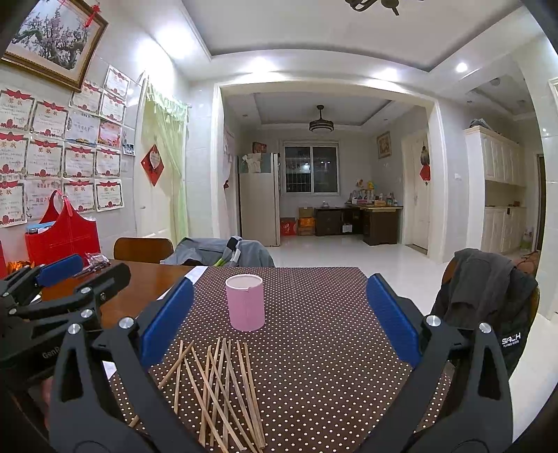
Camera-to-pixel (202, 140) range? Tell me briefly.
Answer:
I'd say 2.38 meters.
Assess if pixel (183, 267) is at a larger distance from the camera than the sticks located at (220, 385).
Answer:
yes
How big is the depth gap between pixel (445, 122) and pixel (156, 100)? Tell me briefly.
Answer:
Around 0.67 meters, I think.
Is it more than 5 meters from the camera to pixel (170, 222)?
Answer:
no
